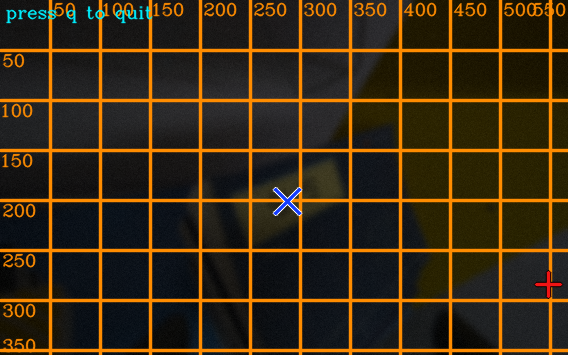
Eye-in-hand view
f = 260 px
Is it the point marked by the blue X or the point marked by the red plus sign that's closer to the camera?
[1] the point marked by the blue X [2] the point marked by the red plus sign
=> [1] the point marked by the blue X
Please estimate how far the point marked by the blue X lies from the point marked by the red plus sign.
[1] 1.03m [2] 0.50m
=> [2] 0.50m
